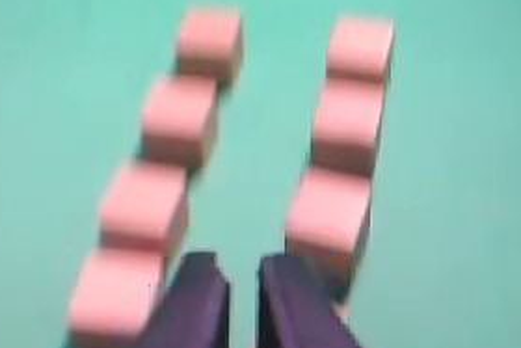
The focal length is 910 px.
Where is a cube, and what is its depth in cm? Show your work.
Position in the image: (142, 209)
Endpoints: (104, 199), (188, 216)
Apparent size = sqrt((188 - 104)^2 + (216 - 199)^2) = 86 px
True size ≈ 3.5 cm
Distance = focal length * true size / apparent size = 910 * 3.5 / 86 = 37.0 cm
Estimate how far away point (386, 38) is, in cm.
45.3
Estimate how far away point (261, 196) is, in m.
0.404
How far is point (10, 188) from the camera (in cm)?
41.2
